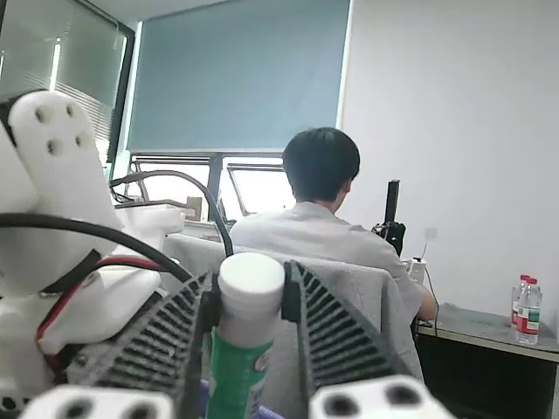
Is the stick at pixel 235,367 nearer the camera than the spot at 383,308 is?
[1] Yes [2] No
[1]

